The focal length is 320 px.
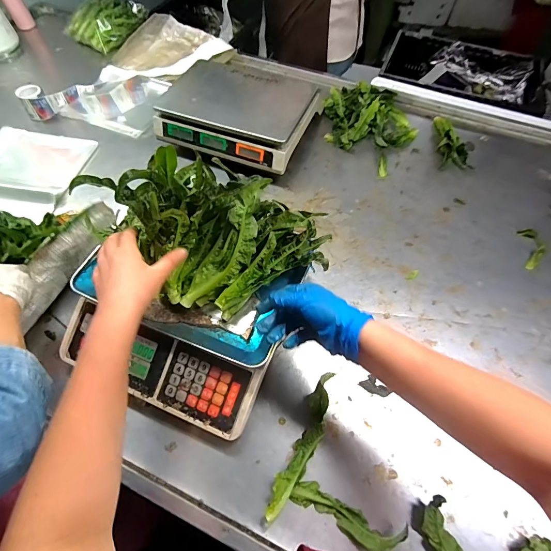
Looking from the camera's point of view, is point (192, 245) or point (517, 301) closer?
point (192, 245)

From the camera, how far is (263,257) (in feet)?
1.465

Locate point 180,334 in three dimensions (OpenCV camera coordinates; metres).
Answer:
(-0.135, 0.084, 0.456)

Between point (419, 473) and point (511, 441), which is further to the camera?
point (419, 473)

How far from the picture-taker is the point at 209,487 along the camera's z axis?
0.456 metres

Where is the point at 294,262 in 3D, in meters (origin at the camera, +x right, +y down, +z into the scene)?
(0.029, -0.019, 0.484)

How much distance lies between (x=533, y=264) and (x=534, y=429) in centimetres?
51.1

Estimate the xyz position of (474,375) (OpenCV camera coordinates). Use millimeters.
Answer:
(181, 91, 292)

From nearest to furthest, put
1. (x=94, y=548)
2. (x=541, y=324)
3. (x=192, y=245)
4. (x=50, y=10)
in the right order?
1. (x=94, y=548)
2. (x=192, y=245)
3. (x=541, y=324)
4. (x=50, y=10)

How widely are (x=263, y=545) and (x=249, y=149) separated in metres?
0.693

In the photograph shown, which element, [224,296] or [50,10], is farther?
[50,10]

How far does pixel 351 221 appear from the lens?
699 mm

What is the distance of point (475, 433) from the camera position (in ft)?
0.938

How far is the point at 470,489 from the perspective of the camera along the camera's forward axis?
45.6 cm

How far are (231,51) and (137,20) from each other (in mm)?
326

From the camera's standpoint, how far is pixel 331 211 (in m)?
0.725

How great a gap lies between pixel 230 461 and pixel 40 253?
1.523 feet

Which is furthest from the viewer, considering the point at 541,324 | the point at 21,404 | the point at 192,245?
the point at 541,324

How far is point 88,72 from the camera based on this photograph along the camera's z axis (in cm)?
107.7

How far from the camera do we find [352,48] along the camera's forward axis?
3.390 ft

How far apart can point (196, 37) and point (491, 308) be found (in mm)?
1129

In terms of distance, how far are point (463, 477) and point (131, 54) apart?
133.8 centimetres

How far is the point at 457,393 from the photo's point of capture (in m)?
0.291
